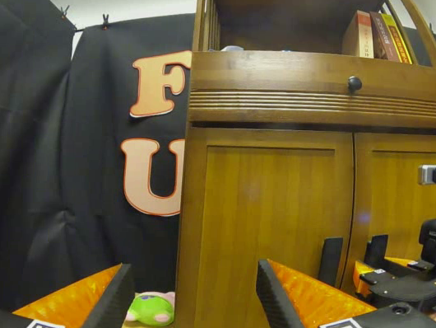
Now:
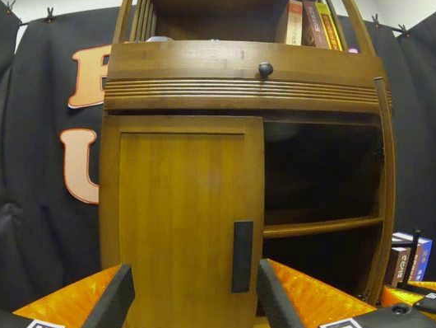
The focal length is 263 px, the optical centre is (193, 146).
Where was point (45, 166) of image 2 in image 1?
[103, 174]
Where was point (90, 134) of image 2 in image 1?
[154, 145]
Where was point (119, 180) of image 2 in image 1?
[204, 194]
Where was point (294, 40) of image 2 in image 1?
[367, 53]
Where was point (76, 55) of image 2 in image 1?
[136, 63]
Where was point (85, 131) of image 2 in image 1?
[148, 141]
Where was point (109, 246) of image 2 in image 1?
[188, 260]
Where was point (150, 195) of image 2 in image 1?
[238, 212]
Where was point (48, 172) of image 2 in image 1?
[106, 181]
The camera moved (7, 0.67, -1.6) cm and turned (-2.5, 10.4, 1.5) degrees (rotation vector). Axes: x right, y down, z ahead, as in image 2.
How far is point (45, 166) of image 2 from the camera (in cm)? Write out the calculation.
Match in image 1: (103, 174)
Lens distortion: too large to triangulate
Estimated depth: about 98.0 cm
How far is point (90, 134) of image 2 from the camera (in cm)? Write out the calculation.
Match in image 1: (154, 145)
Lens distortion: too large to triangulate
Estimated depth: about 95.9 cm
